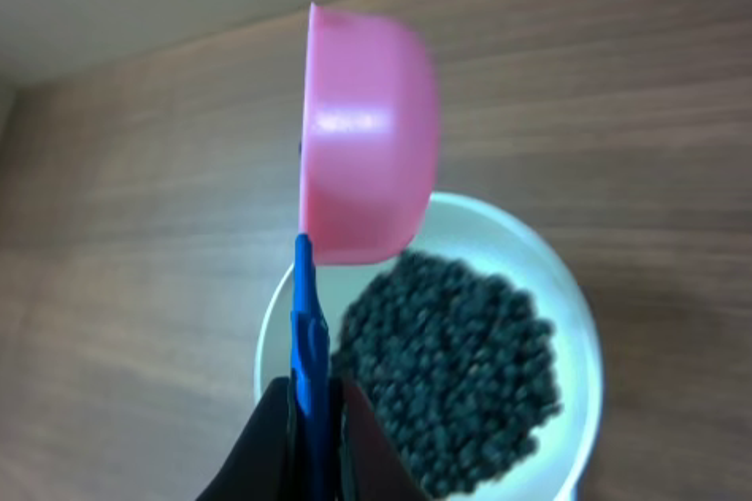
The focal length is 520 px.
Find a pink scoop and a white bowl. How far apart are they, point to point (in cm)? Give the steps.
Pink scoop: pixel (372, 110), depth ≈ 11.9 cm
White bowl: pixel (470, 232), depth ≈ 26.7 cm
Gap across the image ≈ 7.4 cm
Depth gap = 26.7 - 11.9 = 14.8 cm
Distance = √(gap across the image² + depth gap²) = √(7.4² + 14.8²) = 16.5 cm
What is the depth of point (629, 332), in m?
0.283
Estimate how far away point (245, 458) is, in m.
0.064
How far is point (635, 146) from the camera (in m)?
0.313
